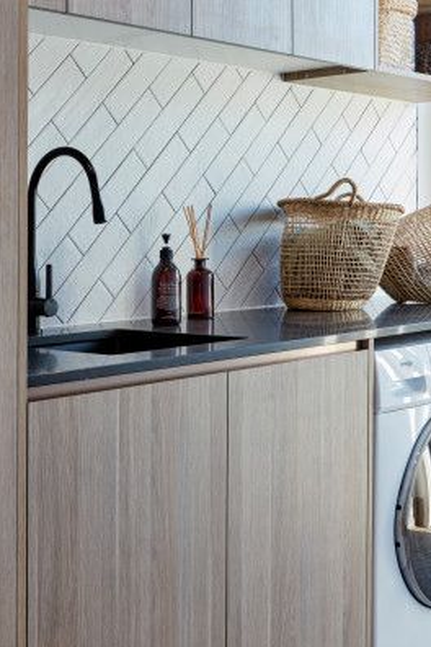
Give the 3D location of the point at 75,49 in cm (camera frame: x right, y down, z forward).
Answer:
(-33, -65, 253)

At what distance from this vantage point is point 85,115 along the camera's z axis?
8.44 feet

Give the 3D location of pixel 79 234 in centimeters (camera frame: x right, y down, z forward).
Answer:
(-33, -21, 257)

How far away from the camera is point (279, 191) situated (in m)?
3.21

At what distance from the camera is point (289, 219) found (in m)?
2.99

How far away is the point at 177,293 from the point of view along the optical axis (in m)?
2.67

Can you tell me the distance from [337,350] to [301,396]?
0.59 ft

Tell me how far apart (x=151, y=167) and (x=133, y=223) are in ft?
0.54

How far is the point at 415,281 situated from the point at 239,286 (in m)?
0.54

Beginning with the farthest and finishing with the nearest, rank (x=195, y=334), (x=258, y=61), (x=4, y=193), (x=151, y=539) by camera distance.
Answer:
(x=258, y=61) → (x=195, y=334) → (x=151, y=539) → (x=4, y=193)

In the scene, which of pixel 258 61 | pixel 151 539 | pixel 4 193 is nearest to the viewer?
pixel 4 193

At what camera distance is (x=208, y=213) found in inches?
116

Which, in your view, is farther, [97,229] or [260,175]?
[260,175]

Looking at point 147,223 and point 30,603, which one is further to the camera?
point 147,223

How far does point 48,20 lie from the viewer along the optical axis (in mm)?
2212

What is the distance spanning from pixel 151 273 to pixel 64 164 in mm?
398

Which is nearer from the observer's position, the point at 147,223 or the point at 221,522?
the point at 221,522

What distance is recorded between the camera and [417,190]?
153 inches

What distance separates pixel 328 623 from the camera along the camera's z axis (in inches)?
94.4

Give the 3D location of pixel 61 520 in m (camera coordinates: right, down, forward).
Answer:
(-0.24, 0.31, 1.74)

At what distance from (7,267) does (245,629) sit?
100 centimetres

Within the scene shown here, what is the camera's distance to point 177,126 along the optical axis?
9.33ft

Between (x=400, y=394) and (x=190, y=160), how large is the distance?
86cm
